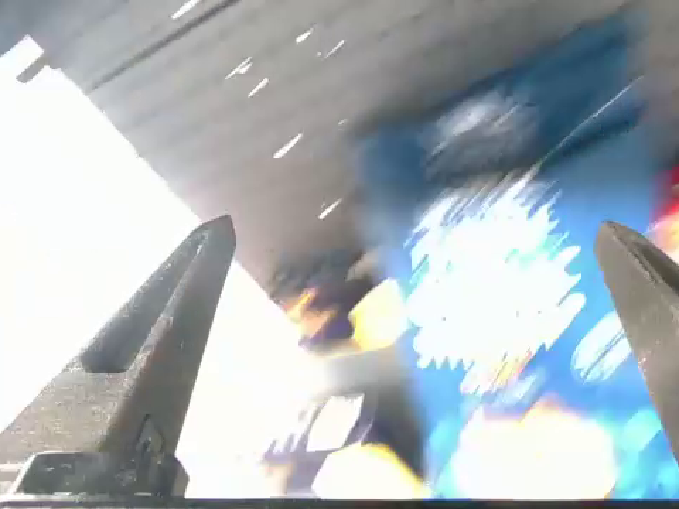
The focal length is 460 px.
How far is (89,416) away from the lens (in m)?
0.066

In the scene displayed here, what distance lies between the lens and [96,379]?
0.072m

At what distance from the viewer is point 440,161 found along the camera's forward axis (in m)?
0.289

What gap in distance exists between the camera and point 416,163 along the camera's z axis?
0.968 feet

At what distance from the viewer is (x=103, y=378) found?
72mm

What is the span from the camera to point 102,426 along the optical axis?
0.212 ft
